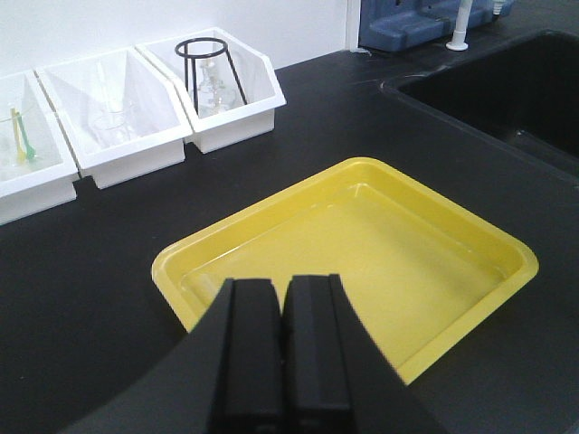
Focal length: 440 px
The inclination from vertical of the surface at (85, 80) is 4 deg.
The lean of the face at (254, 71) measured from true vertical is 8 deg.
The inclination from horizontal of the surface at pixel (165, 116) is 84 deg.
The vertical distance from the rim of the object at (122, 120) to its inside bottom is 10.2 cm.
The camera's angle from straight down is 48 deg.
